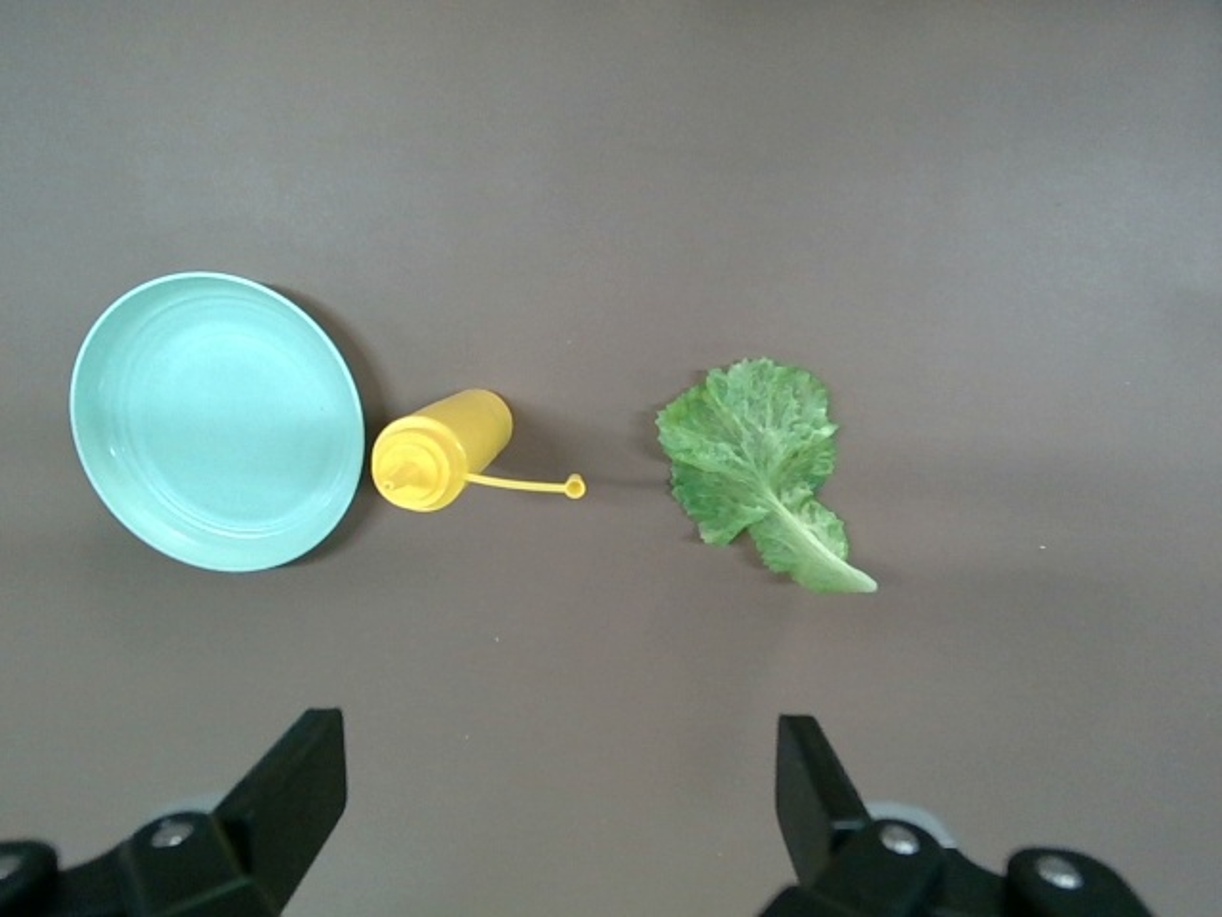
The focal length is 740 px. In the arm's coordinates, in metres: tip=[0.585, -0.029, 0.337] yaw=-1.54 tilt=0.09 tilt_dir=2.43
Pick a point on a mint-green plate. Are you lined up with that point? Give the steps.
Mint-green plate: at (218, 428)
Going straight down, the gripper lands at: (624, 459)
Error right in the image: about -0.278 m
Error up in the image: about 0.022 m
Image right, in the arm's axes = (cos(yaw), sin(yaw)) = (cos(-1.54), sin(-1.54)) = (0.031, -1.000)
Image up, in the arm's axes = (-sin(yaw), cos(yaw)) = (1.000, 0.031)
Move = error right * image right + error up * image up = -0.278 * (0.031, -1.000) + 0.022 * (1.000, 0.031) = (0.013, 0.279) m
Goal = tip + move = (0.585, -0.029) + (0.013, 0.279) = (0.598, 0.250) m
Distance to move = sqrt(0.013^2 + 0.279^2) = 0.279 m
Lined up (within 0.02 m)? 0.279 >= 0.02, so no
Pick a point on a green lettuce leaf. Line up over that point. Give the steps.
Green lettuce leaf: at (745, 438)
Going straight down, the gripper lands at: (624, 459)
Error right in the image: about 0.078 m
Error up in the image: about 0.018 m
Image right, in the arm's axes = (cos(yaw), sin(yaw)) = (cos(-1.54), sin(-1.54)) = (0.031, -1.000)
Image up, in the arm's axes = (-sin(yaw), cos(yaw)) = (1.000, 0.031)
Move = error right * image right + error up * image up = 0.078 * (0.031, -1.000) + 0.018 * (1.000, 0.031) = (0.020, -0.077) m
Goal = tip + move = (0.585, -0.029) + (0.020, -0.077) = (0.605, -0.106) m
Distance to move = sqrt(0.020^2 + (-0.077)^2) = 0.080 m
Already lined up (within 0.02 m)? 0.080 >= 0.02, so no
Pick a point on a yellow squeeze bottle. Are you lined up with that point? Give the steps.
Yellow squeeze bottle: at (434, 449)
Going straight down, the gripper lands at: (624, 459)
Error right in the image: about -0.085 m
Error up in the image: about 0.031 m
Image right, in the arm's axes = (cos(yaw), sin(yaw)) = (cos(-1.54), sin(-1.54)) = (0.031, -1.000)
Image up, in the arm's axes = (-sin(yaw), cos(yaw)) = (1.000, 0.031)
Move = error right * image right + error up * image up = -0.085 * (0.031, -1.000) + 0.031 * (1.000, 0.031) = (0.028, 0.086) m
Goal = tip + move = (0.585, -0.029) + (0.028, 0.086) = (0.613, 0.057) m
Distance to move = sqrt(0.028^2 + 0.086^2) = 0.090 m
Lined up (within 0.02 m)? 0.090 >= 0.02, so no
